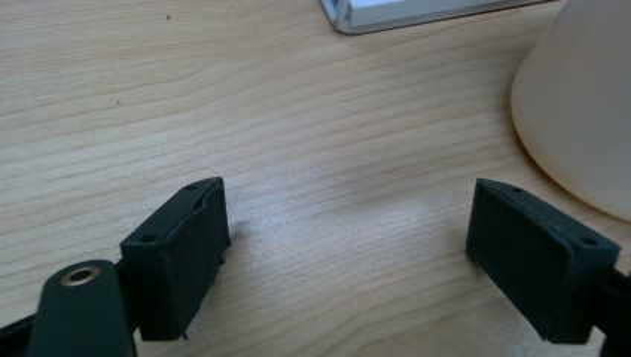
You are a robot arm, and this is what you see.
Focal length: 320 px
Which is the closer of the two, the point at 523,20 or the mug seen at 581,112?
The mug seen at 581,112.

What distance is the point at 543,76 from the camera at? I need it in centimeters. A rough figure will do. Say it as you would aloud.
Eleven centimetres.

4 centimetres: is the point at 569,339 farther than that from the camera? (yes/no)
Yes.

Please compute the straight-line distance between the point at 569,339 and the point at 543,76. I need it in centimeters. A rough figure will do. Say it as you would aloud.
Eight centimetres.

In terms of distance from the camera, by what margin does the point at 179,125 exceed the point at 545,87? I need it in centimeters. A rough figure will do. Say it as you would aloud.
Two centimetres.

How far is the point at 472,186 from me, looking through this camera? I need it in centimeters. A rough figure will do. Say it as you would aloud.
Eleven centimetres.

